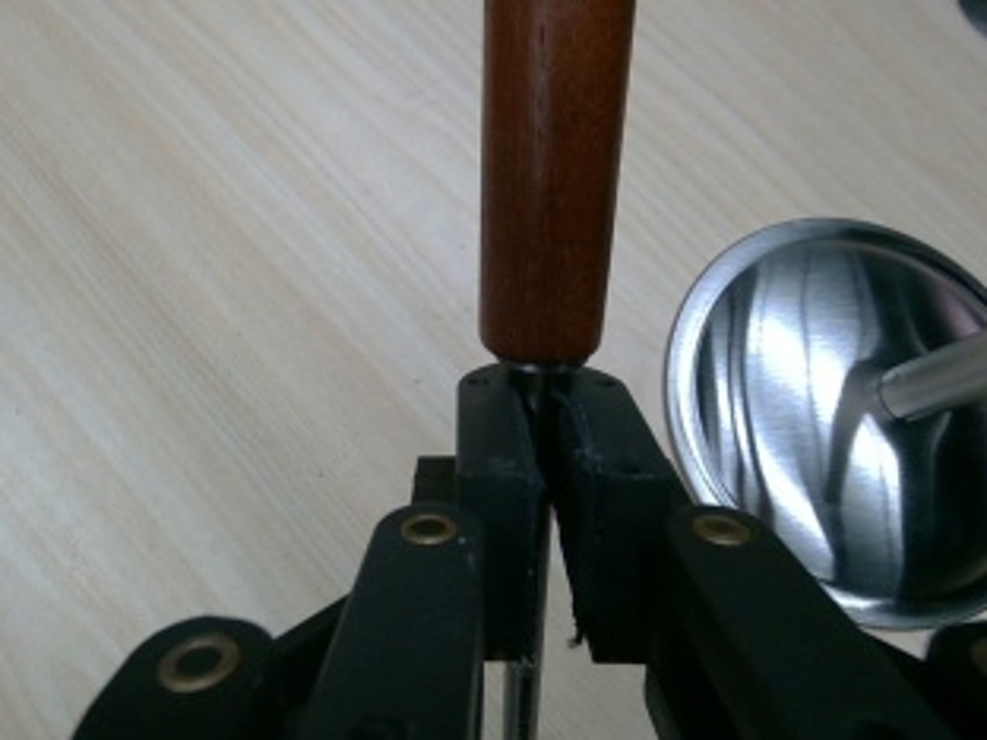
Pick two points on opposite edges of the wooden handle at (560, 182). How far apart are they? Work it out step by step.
Real size: about 1.6 cm
Edges: (485, 181), (614, 184)
Size in the image = sqrt((614 - 485)^2 + (184 - 181)^2) = 129 px
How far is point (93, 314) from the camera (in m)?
0.224
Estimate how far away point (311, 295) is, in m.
0.233
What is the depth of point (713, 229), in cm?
25.8
